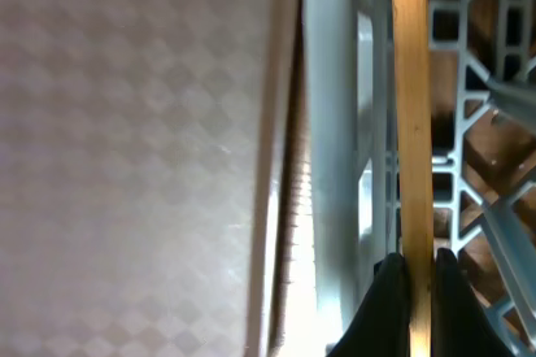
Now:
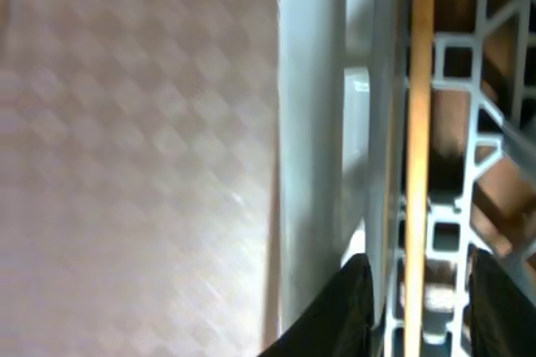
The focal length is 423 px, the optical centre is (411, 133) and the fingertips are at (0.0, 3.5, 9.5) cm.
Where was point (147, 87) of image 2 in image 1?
[135, 44]
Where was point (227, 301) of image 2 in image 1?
[215, 251]
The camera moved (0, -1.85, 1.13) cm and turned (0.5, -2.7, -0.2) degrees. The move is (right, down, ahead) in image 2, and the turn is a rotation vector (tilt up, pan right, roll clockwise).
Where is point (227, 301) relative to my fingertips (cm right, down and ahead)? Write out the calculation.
In image 1: (215, 251)
Lens distortion: small
Without the rotation = (215, 251) rotated by (-0.5, 2.7, 0.2) degrees = (238, 252)
Shift in y = 252 - 301 = -49 px
Pixels from centre = 252 - 133 = 119 px
Depth = (focal length · move down - pixels from centre · move ahead) / shift = (423 · (-1.85) - 119 · 1.13) / (-49) = (-782.55 - 134.47) / (-49) = -917.02 / (-49) = 18.7 cm
Right of the camera = (x - centre x) · depth / focal length = (227 - 411) · 18.7 / 423 = -8.1 cm
Down from the camera = (y - centre y) · depth / focal length = (301 - 133) · 18.7 / 423 = 7.4 cm
Offset = (right, down, depth) - fingertips = (-8.1, 7.4, 18.7) - (0.0, 3.5, 9.5) = (-8.1, 3.9, 9.2) cm
Would closing now pinch that exact spot? no
